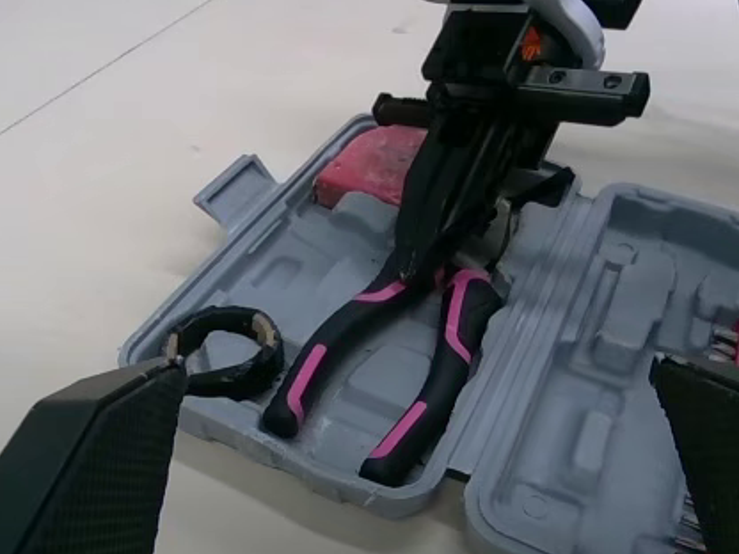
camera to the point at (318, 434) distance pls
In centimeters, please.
23.5
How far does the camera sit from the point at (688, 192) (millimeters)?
359
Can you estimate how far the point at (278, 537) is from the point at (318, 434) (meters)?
0.037
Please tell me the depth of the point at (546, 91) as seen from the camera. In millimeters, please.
246
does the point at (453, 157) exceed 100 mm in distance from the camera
yes
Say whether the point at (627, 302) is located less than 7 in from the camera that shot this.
no
